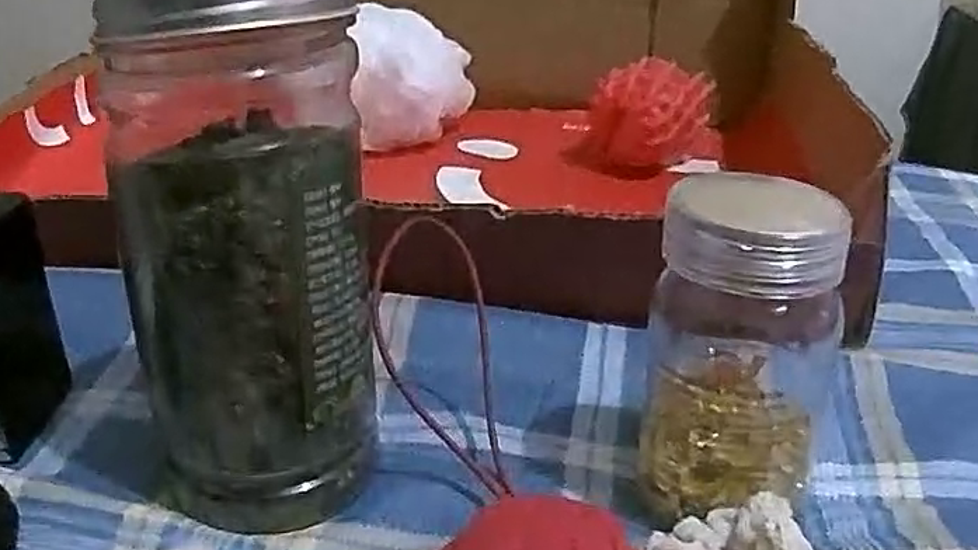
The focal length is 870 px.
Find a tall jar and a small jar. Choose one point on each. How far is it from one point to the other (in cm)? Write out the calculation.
Tall jar: at (226, 68), depth ≈ 14.3 cm
Small jar: at (748, 314), depth ≈ 17.6 cm
Difference across the image ≈ 10.9 cm
Depth difference = 17.6 - 14.3 = 3.3 cm
Total distance = sqrt(difference across the image^2 + depth difference^2) = sqrt(10.9^2 + 3.3^2) = 11.4 cm
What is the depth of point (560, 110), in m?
0.508
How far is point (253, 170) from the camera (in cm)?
15.6
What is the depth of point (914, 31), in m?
1.239
